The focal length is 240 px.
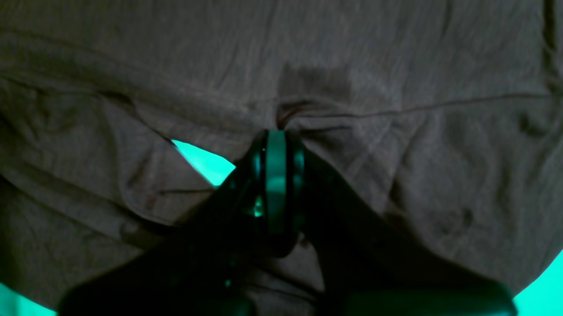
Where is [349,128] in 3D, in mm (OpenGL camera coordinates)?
(38, 17, -135)

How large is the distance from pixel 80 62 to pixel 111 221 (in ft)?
0.284

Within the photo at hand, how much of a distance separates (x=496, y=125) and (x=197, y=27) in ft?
0.587

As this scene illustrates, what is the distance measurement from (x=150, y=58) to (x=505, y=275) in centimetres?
24.8

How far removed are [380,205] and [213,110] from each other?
11.0cm

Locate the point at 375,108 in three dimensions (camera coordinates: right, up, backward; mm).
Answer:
(53, 29, -137)

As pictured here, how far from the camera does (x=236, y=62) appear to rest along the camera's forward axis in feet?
0.438

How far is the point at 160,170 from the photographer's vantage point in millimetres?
135

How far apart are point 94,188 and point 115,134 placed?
0.033 m

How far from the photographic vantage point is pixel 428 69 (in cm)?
13.6

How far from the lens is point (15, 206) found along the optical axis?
134 millimetres

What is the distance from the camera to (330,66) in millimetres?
136

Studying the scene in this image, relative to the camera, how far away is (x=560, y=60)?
0.139 m

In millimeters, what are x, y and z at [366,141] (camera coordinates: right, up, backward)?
(48, 9, -136)

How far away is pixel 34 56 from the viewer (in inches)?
4.89

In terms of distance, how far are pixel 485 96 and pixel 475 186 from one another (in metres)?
0.053

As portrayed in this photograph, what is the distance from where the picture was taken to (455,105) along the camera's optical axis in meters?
0.138

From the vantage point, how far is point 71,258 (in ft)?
0.454
